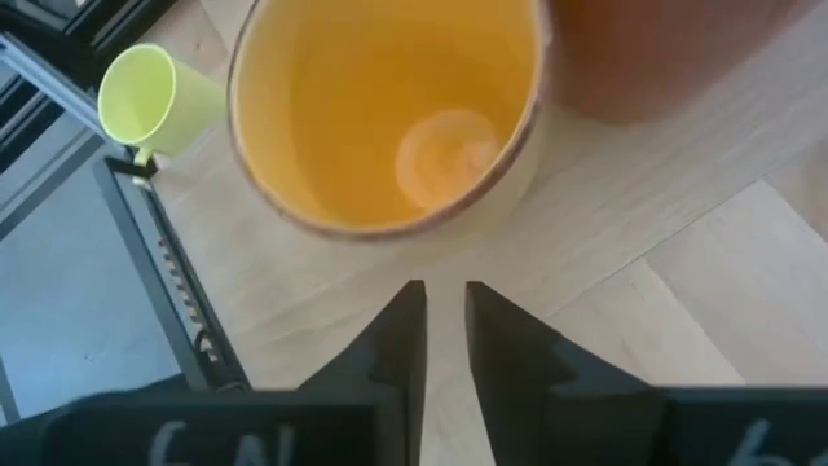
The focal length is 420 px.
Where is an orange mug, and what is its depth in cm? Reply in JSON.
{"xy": [387, 117], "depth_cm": 17.5}
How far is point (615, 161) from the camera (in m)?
0.181
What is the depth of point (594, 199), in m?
0.182
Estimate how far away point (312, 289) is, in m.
0.220
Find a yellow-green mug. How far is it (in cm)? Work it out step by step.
Location: (148, 95)
Endpoints: (116, 142), (189, 66)
Apparent span = √((189 − 116)² + (142 − 66)²) = 105 px
Physical span ≈ 9.1 cm
Depth = focal length × physical span / apparent span = 420 × 9.1 / 105 = 36.4 cm
